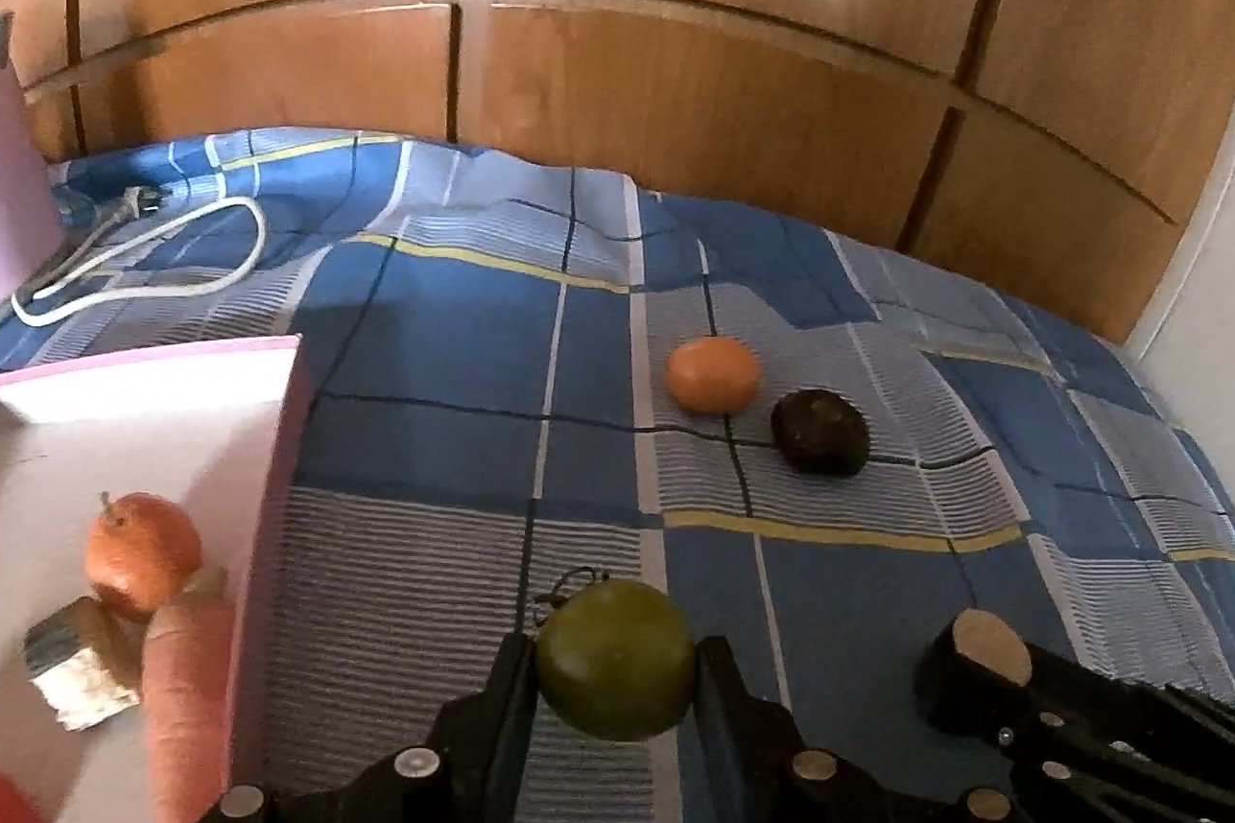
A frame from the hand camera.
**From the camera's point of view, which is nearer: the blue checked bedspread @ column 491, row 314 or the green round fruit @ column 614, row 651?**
The green round fruit.

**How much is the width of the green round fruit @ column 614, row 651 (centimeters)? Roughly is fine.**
About 3 cm.

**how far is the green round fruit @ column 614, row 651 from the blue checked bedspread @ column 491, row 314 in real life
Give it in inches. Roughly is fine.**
About 8 in.

